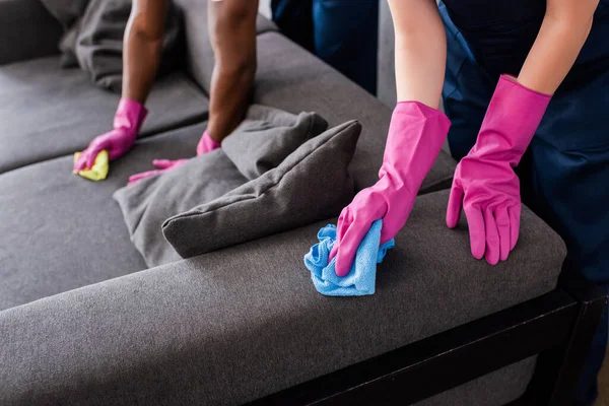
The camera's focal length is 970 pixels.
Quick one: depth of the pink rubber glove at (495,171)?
Around 1.54 meters.
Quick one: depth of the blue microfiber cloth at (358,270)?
Around 1.42 meters.
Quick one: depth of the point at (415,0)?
Around 1.53 meters.
